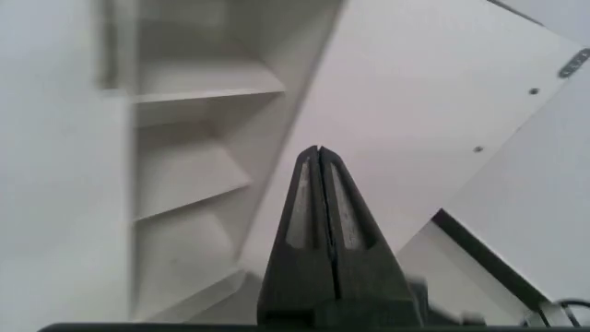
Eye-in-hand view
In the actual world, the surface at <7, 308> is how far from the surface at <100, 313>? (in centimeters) Approx. 8.8 centimetres.
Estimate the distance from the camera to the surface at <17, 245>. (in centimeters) Approx. 19.8 centimetres.
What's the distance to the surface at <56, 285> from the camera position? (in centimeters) Approx. 23.9 centimetres.
